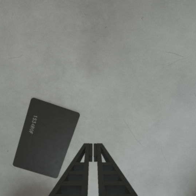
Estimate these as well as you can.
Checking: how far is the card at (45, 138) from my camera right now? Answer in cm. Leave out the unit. 17.0
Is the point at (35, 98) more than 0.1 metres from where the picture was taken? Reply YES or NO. YES.
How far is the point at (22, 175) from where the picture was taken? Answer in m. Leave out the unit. 0.181
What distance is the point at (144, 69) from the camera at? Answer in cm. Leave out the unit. 16.0
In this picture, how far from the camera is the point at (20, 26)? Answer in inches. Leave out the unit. 5.7
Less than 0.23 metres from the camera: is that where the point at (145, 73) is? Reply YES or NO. YES.
